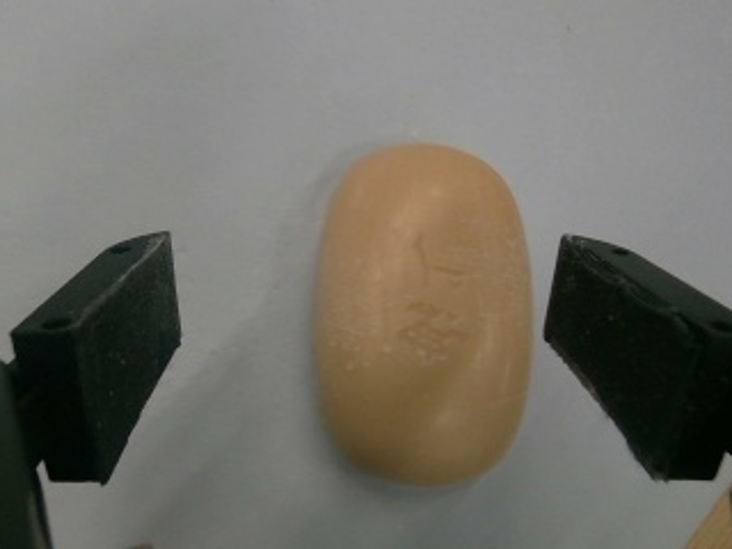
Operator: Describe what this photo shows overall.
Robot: A tan, rounded oblong bar that looks like soap lies on a plain pale grey surface, with worn markings on its top. The dark jaws of a gripper stand on either side of it, and a bit of light brown material shows in the bottom right corner.
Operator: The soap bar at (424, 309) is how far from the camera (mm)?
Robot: 125
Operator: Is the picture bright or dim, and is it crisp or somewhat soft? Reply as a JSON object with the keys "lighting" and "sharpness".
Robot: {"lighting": "dim", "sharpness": "somewhat soft"}
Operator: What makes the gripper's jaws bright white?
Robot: They aren't white; they're black.
